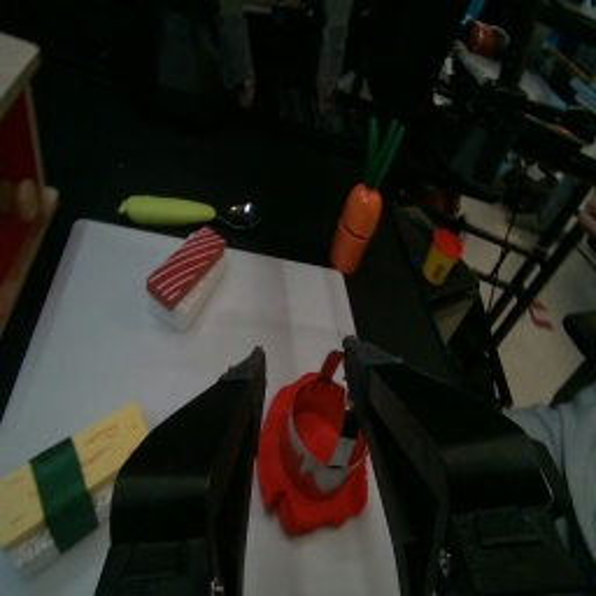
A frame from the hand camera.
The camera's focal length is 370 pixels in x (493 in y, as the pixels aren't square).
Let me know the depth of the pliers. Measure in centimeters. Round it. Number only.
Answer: not in this picture
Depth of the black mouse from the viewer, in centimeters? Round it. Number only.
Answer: not in this picture
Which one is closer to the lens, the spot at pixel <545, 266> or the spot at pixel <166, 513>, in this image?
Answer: spot at pixel <166, 513>
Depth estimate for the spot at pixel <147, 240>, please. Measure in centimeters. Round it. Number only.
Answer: 35
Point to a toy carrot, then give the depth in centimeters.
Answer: <355, 226>, 39 centimetres
